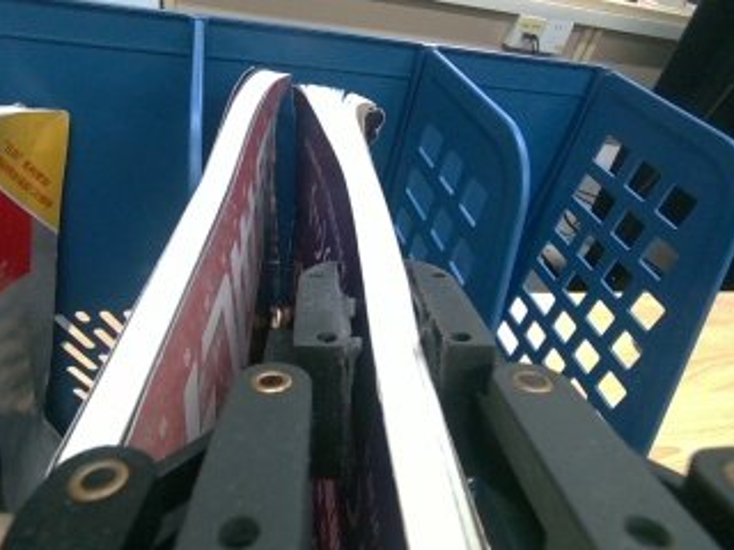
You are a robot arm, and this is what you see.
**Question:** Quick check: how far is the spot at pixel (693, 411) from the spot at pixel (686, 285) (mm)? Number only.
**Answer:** 364

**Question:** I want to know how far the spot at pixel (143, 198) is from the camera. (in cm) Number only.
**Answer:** 19.1

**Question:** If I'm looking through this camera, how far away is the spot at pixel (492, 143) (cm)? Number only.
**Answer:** 14.6

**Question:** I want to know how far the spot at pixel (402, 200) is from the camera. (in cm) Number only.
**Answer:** 20.4

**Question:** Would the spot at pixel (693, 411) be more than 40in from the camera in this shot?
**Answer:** no

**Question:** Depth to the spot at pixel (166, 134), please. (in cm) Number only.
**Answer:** 17.7

